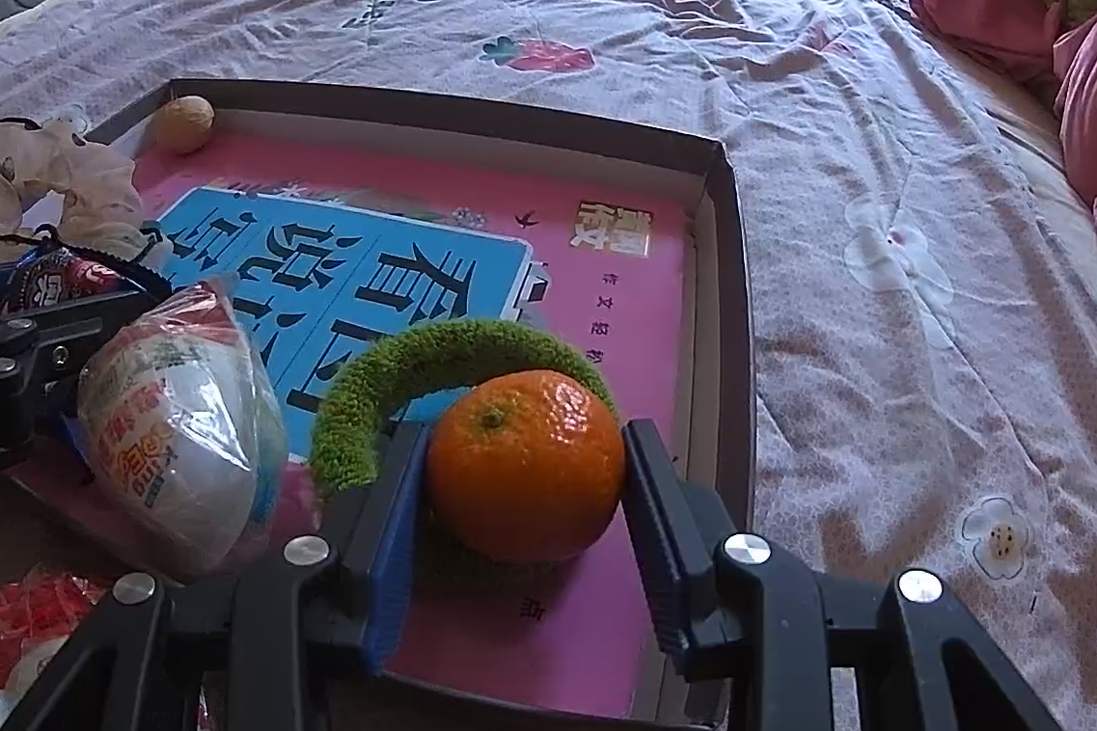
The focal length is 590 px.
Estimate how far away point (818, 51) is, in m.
0.428
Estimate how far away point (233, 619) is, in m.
0.057
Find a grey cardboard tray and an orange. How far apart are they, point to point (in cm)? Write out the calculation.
Grey cardboard tray: at (688, 170), depth ≈ 25.0 cm
Orange: at (527, 461), depth ≈ 9.7 cm
Gap across the image ≈ 10.6 cm
Depth gap = 25.0 - 9.7 = 15.3 cm
Straight-line distance = sqrt(gap across the image^2 + depth gap^2) = sqrt(10.6^2 + 15.3^2) = 18.6 cm
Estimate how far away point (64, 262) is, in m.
0.137
